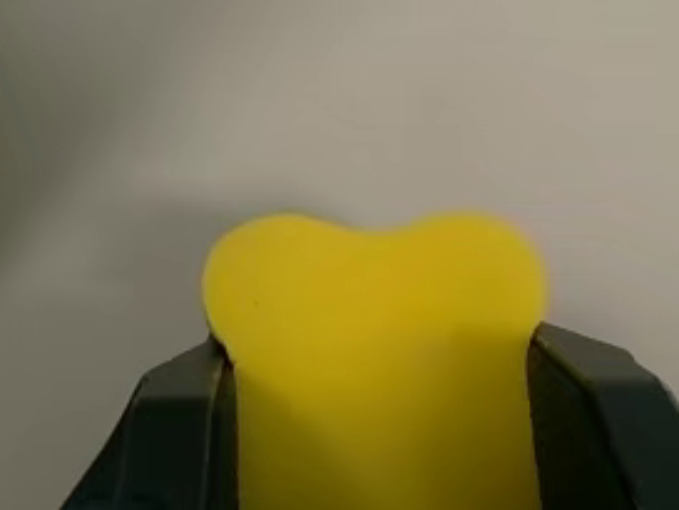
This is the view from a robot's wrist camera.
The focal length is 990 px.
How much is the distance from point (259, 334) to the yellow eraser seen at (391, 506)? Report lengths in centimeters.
2.0cm

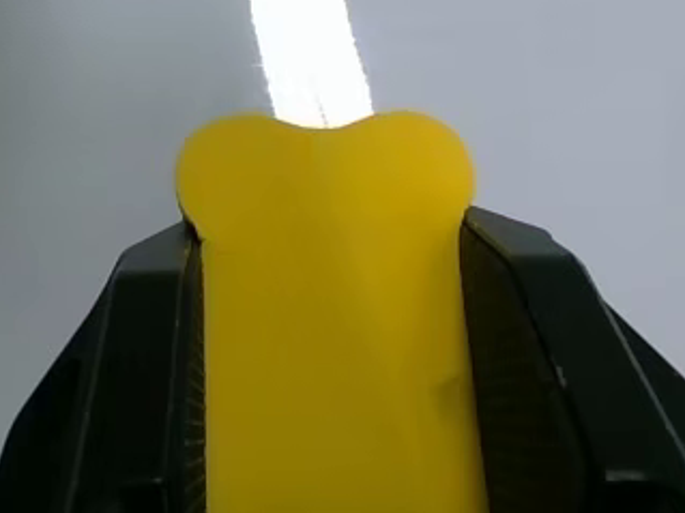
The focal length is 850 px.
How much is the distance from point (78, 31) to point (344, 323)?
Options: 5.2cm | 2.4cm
5.2cm

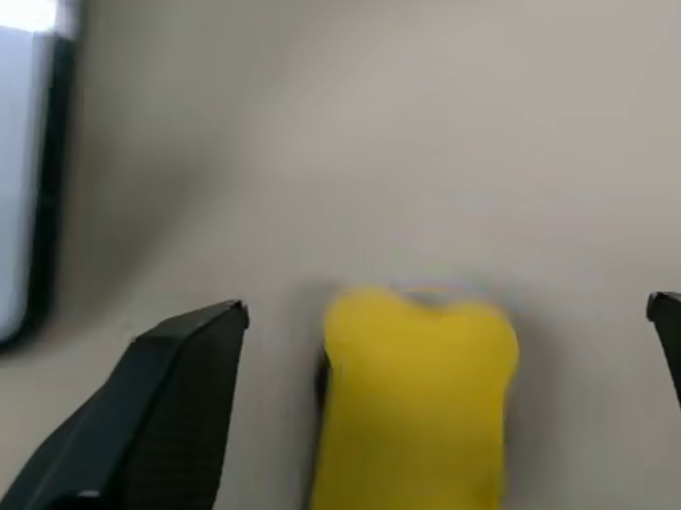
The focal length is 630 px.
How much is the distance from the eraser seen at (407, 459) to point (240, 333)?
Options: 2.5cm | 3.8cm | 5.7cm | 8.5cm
3.8cm

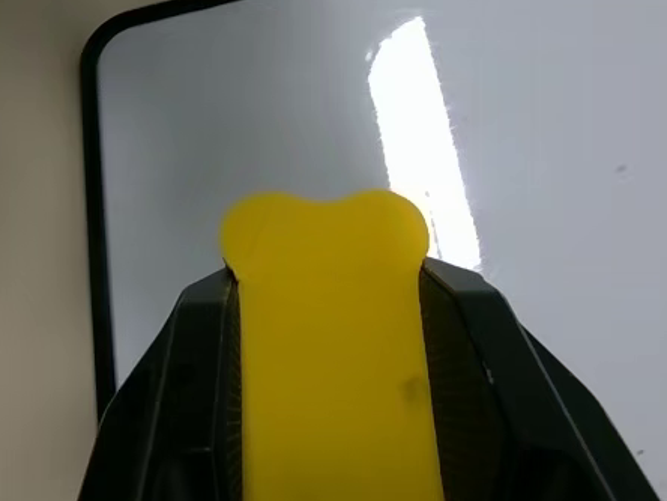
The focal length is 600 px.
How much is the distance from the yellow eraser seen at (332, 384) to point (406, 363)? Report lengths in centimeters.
1.1cm

